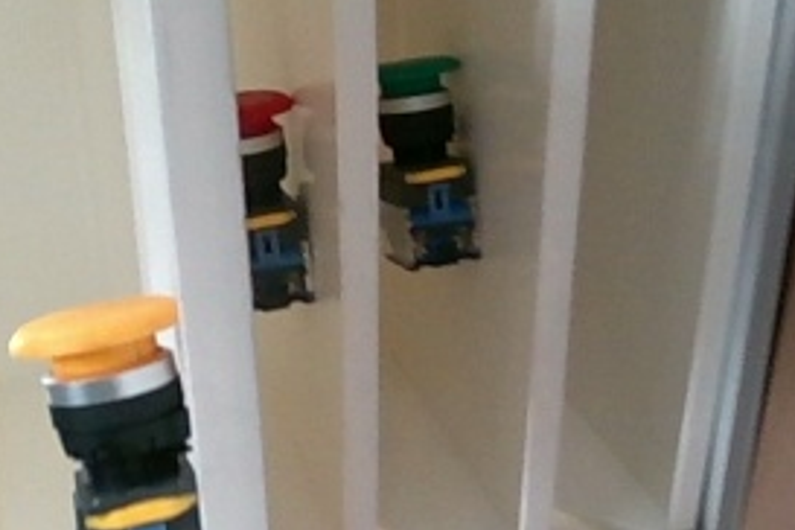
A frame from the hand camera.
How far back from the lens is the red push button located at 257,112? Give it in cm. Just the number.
40.3
